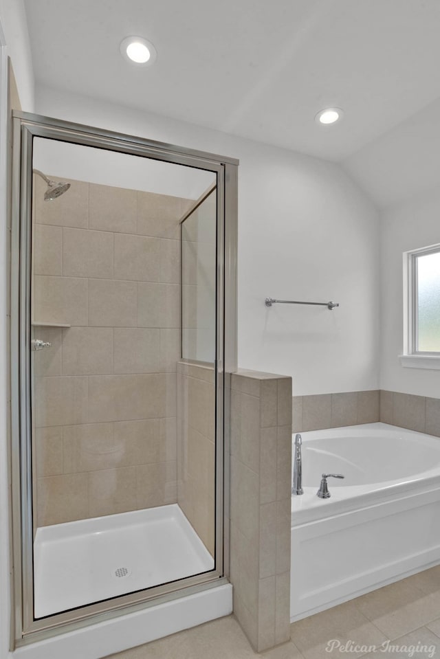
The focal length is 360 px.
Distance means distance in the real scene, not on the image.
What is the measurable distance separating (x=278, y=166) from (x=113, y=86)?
1196mm

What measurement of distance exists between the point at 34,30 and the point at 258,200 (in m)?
1.50

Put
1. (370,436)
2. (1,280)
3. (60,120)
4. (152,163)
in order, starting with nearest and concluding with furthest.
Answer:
1. (1,280)
2. (60,120)
3. (152,163)
4. (370,436)

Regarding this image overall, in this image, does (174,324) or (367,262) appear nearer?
(174,324)

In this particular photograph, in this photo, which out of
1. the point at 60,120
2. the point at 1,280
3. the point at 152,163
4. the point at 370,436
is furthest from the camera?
the point at 370,436

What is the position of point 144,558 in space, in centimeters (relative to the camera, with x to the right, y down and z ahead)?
(-35, 106, 168)

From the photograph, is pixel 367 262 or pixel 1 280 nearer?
pixel 1 280

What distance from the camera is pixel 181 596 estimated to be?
60.1 inches

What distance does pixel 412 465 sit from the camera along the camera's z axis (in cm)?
243

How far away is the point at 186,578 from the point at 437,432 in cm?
194

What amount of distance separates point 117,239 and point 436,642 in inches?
88.6

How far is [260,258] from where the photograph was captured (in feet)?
8.34

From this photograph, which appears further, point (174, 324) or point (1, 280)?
point (174, 324)

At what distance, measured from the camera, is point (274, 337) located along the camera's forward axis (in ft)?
8.49

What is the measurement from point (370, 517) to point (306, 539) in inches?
14.2

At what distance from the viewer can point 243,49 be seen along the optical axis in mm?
1787

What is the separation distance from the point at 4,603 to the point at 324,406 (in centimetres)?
219

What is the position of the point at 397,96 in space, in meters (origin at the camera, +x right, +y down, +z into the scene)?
(1.02, -1.35, 2.09)

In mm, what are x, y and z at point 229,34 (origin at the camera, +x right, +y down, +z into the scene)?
(44, -1387, 1701)

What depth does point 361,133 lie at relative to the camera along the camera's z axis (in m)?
2.46

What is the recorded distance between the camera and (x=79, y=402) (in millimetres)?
1776

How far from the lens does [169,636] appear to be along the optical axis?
1.47 metres

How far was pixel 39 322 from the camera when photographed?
148cm
